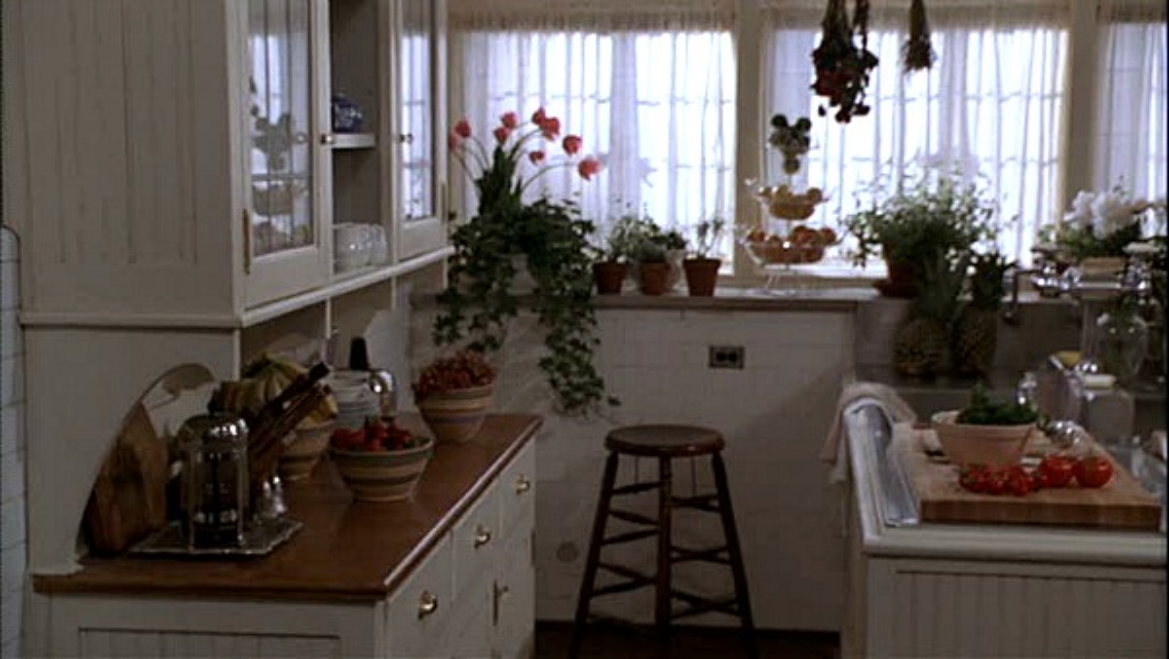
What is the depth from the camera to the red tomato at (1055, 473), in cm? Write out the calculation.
Opposite edges: (1035, 471), (1074, 470)
Physical span across the view ≈ 6.8 cm
Apparent span = √((1074 - 1035)² + (471 - 470)²) = 39 px
Focal length ≈ 1490 px
Depth = focal length · physical span / apparent span = 1490 · 6.8 / 39 = 259.8 cm
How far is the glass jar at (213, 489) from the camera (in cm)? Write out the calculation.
Opposite edges: (212, 413), (215, 548)
Physical span across the view ≈ 22.4 cm
Apparent span = √((215 - 212)² + (548 - 413)²) = 135 px
Depth = focal length · physical span / apparent span = 1490 · 22.4 / 135 = 247.2 cm
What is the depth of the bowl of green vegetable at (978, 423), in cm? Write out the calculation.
Opposite edges: (931, 421), (1037, 421)
Physical span across the view ≈ 19.4 cm
Apparent span = 1037 - 931 = 106 px
Depth = focal length · physical span / apparent span = 1490 · 19.4 / 106 = 272.7 cm
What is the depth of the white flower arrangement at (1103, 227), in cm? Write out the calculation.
Opposite edges: (1042, 230), (1163, 216)
Physical span across the view ≈ 34.5 cm
Apparent span = √((1163 - 1042)² + (230 - 216)²) = 122 px
Depth = focal length · physical span / apparent span = 1490 · 34.5 / 122 = 421.4 cm
